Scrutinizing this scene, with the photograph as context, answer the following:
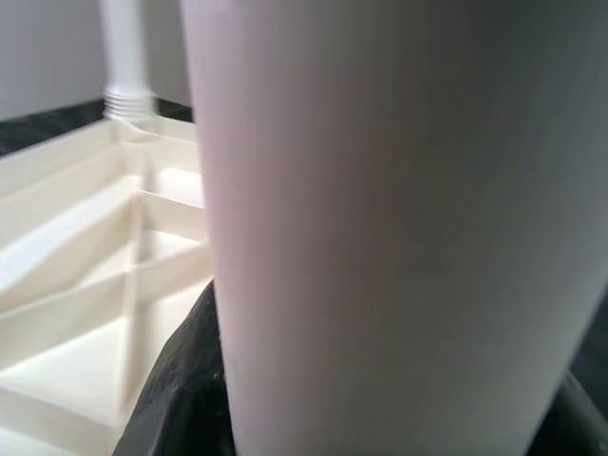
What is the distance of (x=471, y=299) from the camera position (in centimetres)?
5.0

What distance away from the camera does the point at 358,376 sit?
0.185 ft

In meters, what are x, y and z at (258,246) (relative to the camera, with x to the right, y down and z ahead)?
(-0.006, 0.004, 0.055)

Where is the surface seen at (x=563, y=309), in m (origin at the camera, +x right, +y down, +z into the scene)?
(0.036, 0.012, 0.053)

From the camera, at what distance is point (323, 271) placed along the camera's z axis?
51mm

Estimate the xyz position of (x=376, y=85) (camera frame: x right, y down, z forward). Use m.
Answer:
(0.008, -0.015, 0.043)

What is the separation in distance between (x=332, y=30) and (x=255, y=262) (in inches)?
1.25

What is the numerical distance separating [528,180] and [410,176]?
0.53 inches

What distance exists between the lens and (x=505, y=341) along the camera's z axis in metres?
0.053

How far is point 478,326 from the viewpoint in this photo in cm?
5.2

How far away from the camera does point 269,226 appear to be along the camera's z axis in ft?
0.173

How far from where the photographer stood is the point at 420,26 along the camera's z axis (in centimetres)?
3.9

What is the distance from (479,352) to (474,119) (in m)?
0.032

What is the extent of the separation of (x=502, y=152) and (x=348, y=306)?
27mm

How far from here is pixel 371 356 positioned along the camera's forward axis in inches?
2.15

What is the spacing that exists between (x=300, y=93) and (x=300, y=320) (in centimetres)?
3.1

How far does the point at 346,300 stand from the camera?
0.052m

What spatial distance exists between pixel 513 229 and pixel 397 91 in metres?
0.022
